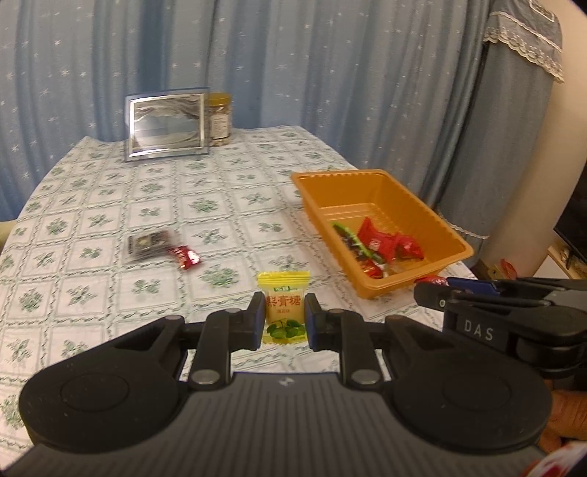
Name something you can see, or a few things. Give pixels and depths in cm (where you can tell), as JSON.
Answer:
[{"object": "tray", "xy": [429, 228], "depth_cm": 42.0}, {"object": "small red packet", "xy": [185, 255], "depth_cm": 36.0}, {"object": "floral tablecloth", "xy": [228, 205], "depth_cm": 48.8}, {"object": "dark clear packet", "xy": [148, 243]}, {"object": "yellow candy packet", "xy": [283, 304], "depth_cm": 14.5}]

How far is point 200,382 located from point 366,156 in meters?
1.143

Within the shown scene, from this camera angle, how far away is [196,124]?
0.609 metres

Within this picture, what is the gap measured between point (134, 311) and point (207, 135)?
473 mm

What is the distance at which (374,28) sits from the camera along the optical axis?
0.778 metres

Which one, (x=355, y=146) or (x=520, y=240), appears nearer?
(x=355, y=146)

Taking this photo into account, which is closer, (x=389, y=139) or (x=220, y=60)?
(x=220, y=60)

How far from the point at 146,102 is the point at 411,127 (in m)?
1.181

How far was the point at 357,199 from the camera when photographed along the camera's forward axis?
0.531 meters

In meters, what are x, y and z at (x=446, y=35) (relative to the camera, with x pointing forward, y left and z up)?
(0.863, -0.749, 0.920)

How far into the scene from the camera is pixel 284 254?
1.330ft

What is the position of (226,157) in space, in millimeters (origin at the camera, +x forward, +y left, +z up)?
(648, 148, 184)

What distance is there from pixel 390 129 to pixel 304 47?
62.2 centimetres

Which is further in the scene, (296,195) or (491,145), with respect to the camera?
(491,145)

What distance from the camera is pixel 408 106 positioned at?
44.64 inches

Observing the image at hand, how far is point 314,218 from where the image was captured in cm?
44.2

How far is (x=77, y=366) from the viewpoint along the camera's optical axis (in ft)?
0.170

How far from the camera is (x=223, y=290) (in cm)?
33.9
